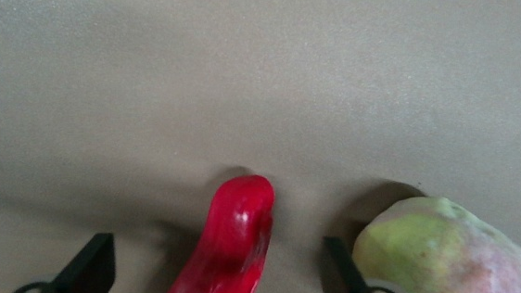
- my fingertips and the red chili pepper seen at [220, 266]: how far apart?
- 1.9 centimetres
